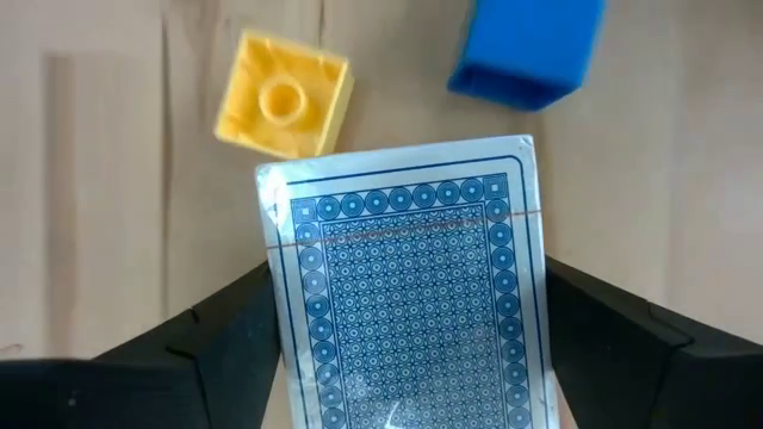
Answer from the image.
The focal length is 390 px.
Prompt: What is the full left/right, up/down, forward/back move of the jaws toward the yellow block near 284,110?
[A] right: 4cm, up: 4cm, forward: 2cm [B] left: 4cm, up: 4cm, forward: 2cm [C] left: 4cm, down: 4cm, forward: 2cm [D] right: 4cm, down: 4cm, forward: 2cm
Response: B

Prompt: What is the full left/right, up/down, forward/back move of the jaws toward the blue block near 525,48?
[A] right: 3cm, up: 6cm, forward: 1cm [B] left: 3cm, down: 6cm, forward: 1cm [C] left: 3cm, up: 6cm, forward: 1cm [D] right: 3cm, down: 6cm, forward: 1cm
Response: A

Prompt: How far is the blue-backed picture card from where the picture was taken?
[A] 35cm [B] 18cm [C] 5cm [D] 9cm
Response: D

